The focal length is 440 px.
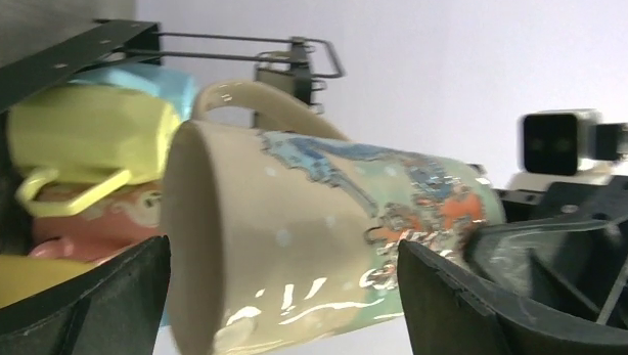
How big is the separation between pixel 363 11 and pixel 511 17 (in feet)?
0.81

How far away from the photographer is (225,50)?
72.6 cm

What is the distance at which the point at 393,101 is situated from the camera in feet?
2.49

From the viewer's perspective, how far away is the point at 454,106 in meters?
0.77

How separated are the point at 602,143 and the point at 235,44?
0.57 metres

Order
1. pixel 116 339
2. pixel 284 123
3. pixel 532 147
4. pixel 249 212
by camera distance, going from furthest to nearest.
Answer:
pixel 532 147 > pixel 284 123 > pixel 249 212 > pixel 116 339

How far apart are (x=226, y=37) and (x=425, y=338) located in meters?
0.69

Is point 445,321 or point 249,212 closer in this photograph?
point 445,321

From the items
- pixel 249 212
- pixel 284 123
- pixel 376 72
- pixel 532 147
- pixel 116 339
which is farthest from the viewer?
pixel 376 72

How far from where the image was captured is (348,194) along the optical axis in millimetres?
157

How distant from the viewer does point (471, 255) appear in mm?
184

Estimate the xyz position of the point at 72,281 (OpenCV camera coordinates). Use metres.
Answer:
(-0.056, 0.024, 0.098)

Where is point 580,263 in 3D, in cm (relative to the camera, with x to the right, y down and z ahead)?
(13.2, 4.3, 22.4)

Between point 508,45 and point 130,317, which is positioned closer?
point 130,317

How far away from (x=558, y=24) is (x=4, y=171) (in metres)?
0.82

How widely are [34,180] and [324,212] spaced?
267mm

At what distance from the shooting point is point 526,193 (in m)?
0.29

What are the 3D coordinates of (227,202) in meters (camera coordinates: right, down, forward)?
(-0.026, 0.007, 0.130)

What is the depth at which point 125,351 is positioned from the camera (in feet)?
0.34

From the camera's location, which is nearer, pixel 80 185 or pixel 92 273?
pixel 92 273

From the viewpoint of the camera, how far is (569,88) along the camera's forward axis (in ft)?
2.56

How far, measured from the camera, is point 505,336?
2.96 inches

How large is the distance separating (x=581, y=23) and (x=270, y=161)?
31.94 inches
